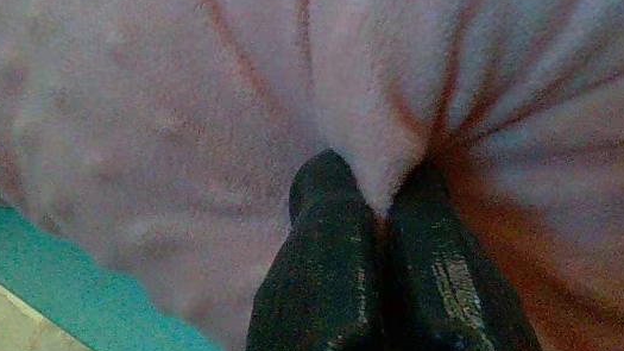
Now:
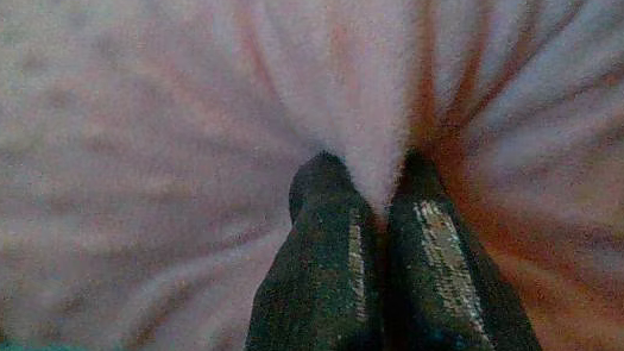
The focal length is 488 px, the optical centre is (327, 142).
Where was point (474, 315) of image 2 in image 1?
on the gripper
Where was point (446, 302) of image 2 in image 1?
on the gripper
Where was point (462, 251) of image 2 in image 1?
on the gripper
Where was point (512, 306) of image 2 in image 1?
on the gripper
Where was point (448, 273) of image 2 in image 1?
on the gripper
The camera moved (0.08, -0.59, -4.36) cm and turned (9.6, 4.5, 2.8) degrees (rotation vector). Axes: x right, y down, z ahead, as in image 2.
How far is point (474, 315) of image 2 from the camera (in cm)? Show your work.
Match in image 1: it moves with the camera, so can't triangulate
Estimated depth ≈ 6.0 cm
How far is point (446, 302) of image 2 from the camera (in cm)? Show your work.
Match in image 1: it moves with the camera, so can't triangulate
Estimated depth ≈ 6.2 cm
